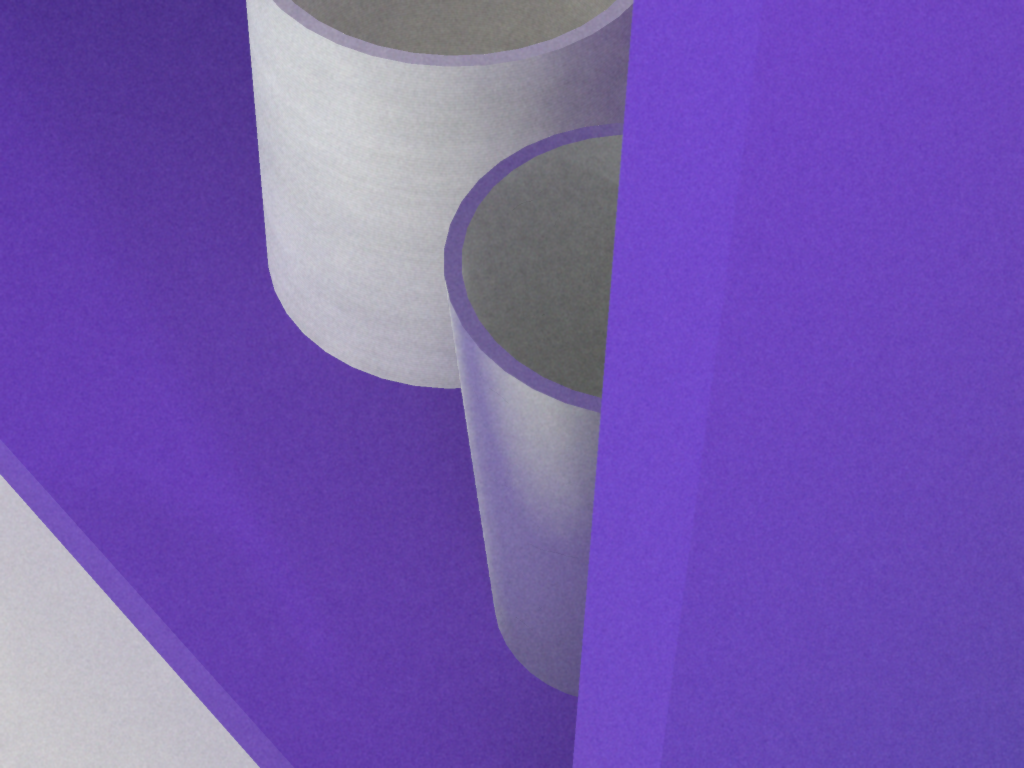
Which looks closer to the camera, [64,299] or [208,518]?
[208,518]

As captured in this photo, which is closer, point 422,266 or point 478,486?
point 478,486

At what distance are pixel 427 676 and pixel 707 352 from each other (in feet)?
0.723

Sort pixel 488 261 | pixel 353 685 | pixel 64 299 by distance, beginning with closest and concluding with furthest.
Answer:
pixel 488 261 → pixel 353 685 → pixel 64 299

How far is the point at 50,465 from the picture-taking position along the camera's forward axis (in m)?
0.488

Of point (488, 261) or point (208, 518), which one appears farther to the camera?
point (208, 518)

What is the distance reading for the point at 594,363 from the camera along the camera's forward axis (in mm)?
451

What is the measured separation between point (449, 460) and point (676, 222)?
0.836 feet

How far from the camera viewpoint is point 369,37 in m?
0.526

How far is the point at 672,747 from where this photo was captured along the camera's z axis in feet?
1.014

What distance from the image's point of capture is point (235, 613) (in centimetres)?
46.6

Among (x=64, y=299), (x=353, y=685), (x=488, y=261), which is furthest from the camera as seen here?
(x=64, y=299)

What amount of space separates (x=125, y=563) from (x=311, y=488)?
0.041 meters

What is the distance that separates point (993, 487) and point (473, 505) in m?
0.171

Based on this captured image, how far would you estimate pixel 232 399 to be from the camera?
0.501 m

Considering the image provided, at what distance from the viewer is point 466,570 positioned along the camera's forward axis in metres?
0.474

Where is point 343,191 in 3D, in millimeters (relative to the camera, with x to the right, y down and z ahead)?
(-33, -38, 466)

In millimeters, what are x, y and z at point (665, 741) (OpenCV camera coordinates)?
(20, 46, 306)

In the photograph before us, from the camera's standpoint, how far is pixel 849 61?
0.228 metres

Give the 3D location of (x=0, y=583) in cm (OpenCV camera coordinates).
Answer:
(-10.5, 4.1, 48.9)

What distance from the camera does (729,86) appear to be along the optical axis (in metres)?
0.221

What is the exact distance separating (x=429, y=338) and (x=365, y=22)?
0.256 feet

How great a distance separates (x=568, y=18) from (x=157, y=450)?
0.424ft
